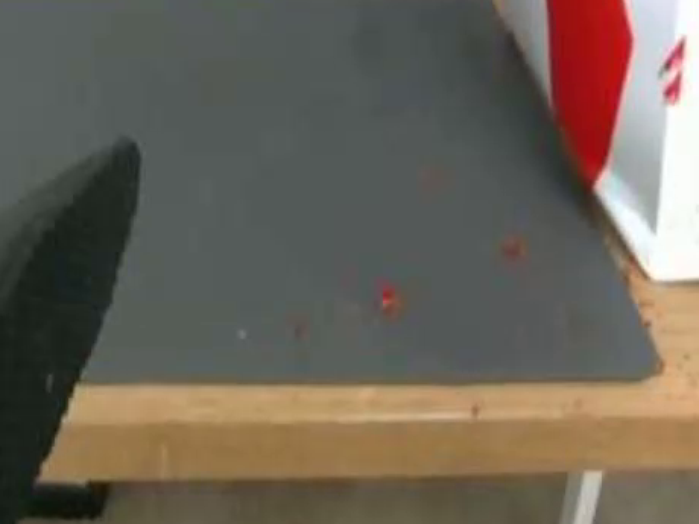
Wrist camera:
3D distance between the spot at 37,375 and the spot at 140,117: 355 millimeters
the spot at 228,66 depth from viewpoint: 484 millimeters
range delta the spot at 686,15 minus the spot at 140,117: -169 millimeters
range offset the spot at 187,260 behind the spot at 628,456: 67 millimeters
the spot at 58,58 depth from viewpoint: 496 millimeters
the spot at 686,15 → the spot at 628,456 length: 125 millimeters
